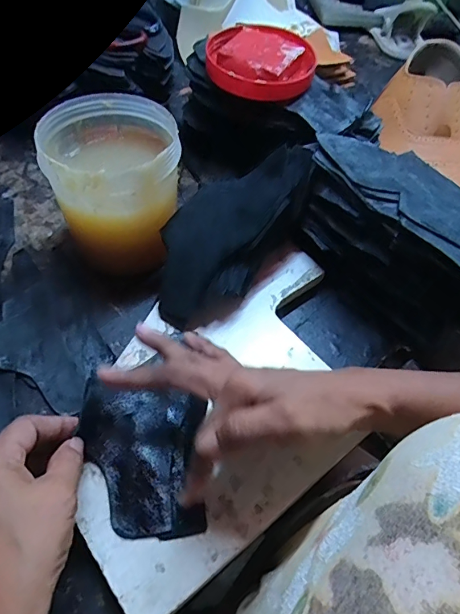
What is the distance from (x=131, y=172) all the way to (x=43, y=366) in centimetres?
17.9

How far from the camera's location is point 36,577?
0.679ft

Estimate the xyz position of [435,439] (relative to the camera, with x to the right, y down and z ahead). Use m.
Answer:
(0.093, 0.060, 0.195)

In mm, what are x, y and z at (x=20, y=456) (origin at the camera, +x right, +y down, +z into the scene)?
(-119, 85, 245)

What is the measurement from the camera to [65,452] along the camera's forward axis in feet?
0.890

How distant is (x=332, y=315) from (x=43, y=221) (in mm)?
330

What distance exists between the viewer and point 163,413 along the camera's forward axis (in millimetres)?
327

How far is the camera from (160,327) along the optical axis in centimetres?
37.8

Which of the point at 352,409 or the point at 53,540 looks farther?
the point at 352,409

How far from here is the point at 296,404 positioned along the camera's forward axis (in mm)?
247

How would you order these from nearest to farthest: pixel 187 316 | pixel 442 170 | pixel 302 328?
pixel 187 316 → pixel 302 328 → pixel 442 170

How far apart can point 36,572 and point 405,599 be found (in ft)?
0.548

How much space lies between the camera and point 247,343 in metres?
0.375

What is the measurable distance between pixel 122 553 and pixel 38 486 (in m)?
0.079

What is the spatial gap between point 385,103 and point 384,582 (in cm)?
58.9

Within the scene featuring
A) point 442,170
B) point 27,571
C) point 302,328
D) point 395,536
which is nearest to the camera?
point 395,536

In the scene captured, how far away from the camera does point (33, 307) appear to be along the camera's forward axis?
1.317 feet

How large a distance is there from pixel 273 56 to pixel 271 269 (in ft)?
0.773

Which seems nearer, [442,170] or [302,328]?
[302,328]

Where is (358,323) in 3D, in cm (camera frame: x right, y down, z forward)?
(12.6, 1.6, 42.0)

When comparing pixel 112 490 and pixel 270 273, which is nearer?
pixel 112 490

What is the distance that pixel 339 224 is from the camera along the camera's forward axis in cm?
39.5

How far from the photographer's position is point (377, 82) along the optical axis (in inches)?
27.99
